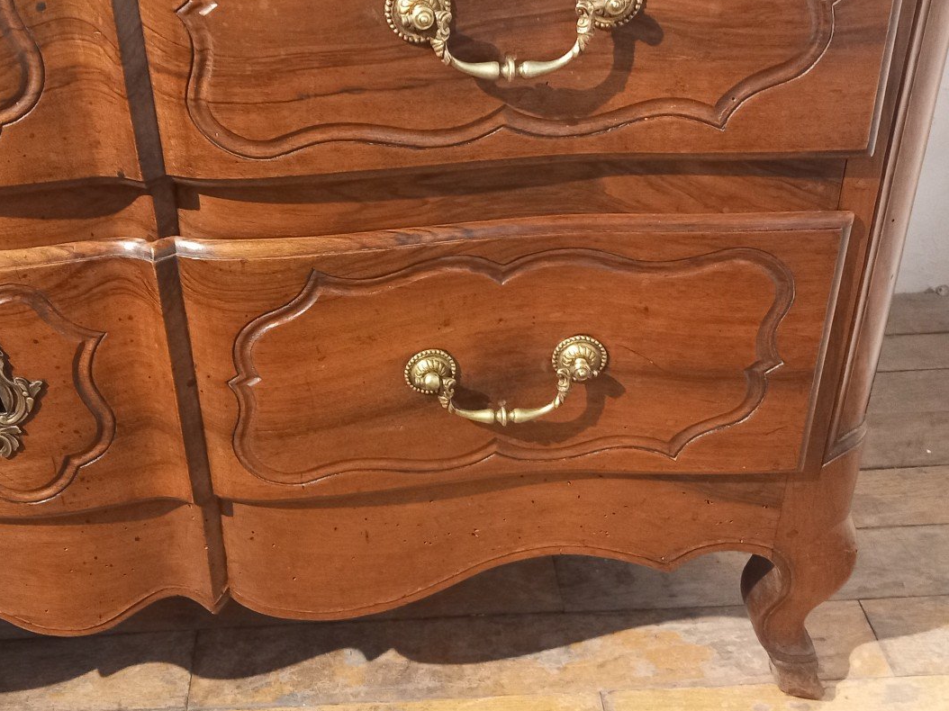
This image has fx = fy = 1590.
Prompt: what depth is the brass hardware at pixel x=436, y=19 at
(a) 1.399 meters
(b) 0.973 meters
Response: b

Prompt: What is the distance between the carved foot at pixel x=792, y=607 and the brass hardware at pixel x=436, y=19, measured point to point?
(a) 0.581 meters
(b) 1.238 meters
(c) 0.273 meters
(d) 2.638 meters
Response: a

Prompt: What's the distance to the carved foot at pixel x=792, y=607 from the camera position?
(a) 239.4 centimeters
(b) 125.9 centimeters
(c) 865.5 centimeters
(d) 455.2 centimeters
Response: b

